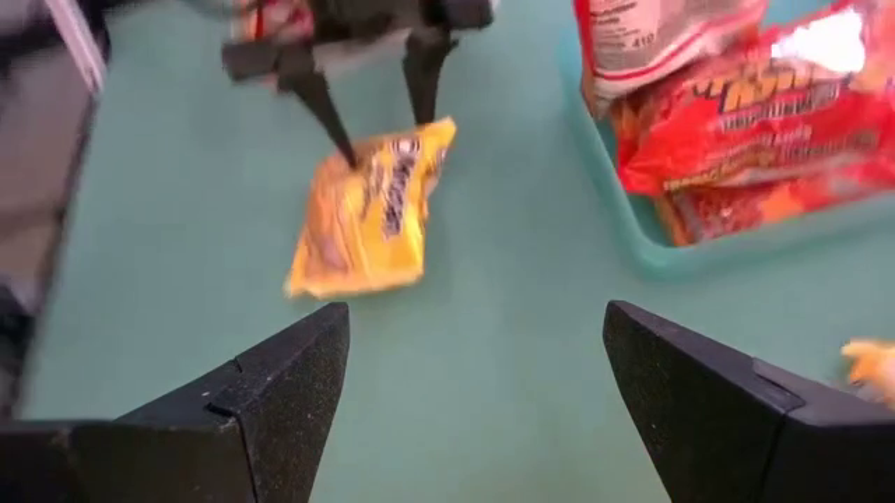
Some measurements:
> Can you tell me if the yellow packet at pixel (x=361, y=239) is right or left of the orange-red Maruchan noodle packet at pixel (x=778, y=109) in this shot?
left
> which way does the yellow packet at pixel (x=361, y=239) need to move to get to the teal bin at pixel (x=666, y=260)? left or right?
right
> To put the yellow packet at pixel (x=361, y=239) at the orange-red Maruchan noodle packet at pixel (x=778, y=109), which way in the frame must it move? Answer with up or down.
up
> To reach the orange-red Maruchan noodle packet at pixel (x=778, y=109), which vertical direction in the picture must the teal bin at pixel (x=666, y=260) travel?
up
